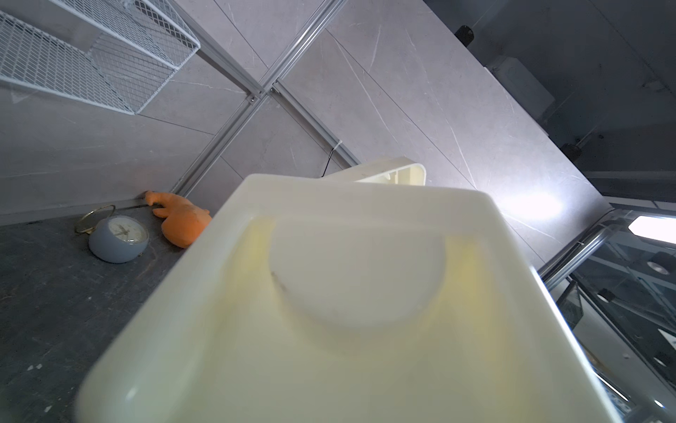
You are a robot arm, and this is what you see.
What distance is the spot at (133, 290) from the camera at? Measure in centimeters. No need to be exact. 45
What distance is the spot at (388, 71) from the camera at? Measure in centimeters. No need to be exact. 72
What distance is the spot at (418, 141) from the camera at? Measure in centimeters. No need to be exact. 73
What distance is the spot at (58, 118) from the camera at? Measure in centimeters. No need to be exact. 37
